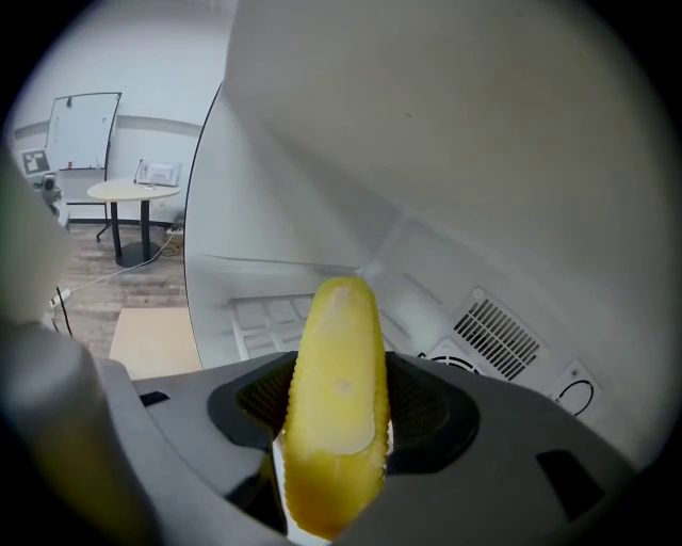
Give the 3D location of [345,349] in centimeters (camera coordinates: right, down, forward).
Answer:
(0.2, 4.2, 8.3)

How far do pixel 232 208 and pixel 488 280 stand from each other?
0.700 ft

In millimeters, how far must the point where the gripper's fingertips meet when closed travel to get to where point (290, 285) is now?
78

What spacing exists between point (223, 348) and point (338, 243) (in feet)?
0.573

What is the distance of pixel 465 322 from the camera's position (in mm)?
133

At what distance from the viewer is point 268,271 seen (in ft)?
0.434

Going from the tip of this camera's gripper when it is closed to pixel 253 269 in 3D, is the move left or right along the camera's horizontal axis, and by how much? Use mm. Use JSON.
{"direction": "left", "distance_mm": 66}

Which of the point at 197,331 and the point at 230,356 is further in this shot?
the point at 230,356

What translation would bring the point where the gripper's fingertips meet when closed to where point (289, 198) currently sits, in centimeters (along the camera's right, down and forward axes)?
(-3.1, -10.6, 0.0)

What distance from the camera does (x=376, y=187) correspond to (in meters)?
0.124

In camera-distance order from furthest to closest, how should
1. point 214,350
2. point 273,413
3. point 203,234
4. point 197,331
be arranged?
point 214,350
point 197,331
point 203,234
point 273,413

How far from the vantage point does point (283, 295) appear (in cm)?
15.9

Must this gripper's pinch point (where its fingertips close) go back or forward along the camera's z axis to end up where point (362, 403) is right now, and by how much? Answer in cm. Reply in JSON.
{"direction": "back", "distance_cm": 3.8}

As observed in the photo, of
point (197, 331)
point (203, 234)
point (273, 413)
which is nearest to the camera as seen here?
point (273, 413)

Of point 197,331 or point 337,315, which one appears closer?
point 337,315

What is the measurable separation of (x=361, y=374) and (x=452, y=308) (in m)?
0.122

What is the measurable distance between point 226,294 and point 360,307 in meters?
0.113

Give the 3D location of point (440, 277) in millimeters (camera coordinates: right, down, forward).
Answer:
(102, 5, 152)

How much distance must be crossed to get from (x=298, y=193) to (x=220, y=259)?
0.250ft

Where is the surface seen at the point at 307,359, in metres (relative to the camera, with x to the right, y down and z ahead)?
(-0.020, 0.049, 0.084)

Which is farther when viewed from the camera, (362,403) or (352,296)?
(352,296)

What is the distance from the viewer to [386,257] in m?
0.197

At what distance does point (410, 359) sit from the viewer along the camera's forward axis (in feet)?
0.264

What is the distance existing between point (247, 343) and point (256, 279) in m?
0.054

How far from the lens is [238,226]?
0.322 ft

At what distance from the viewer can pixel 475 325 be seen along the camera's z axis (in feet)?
0.412

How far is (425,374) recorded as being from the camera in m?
0.065
